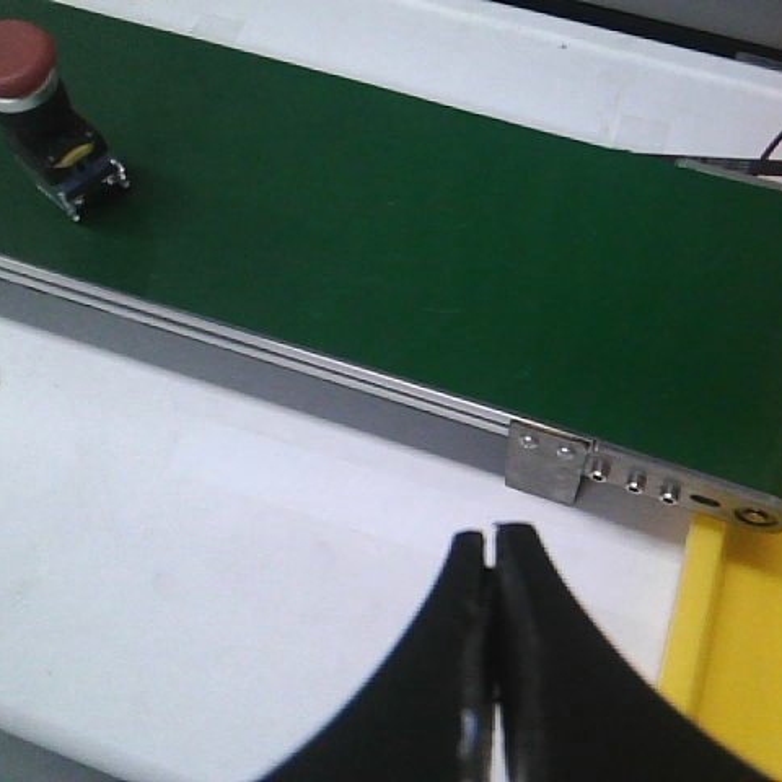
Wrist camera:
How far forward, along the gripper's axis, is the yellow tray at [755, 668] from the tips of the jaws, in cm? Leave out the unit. 17.9
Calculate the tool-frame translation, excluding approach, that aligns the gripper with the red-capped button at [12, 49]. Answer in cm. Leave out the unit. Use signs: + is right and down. [-18.3, -7.8]
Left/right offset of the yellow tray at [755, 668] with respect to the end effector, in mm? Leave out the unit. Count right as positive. 109
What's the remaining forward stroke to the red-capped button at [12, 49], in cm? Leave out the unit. 22.7
